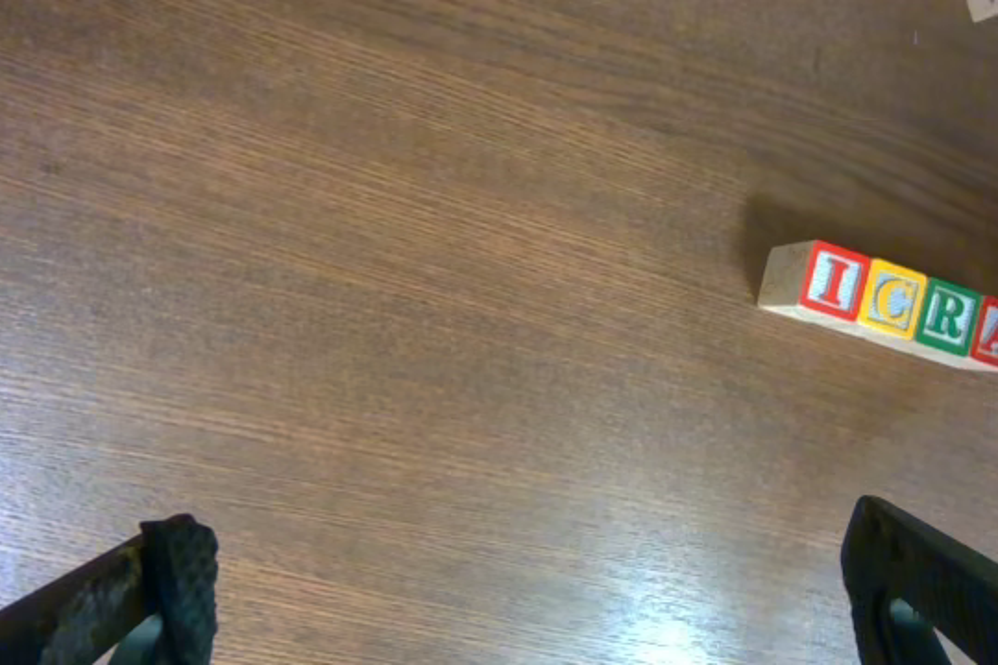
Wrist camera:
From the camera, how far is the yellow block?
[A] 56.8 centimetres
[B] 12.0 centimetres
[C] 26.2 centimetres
C

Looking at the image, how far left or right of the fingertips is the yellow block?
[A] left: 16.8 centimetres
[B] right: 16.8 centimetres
B

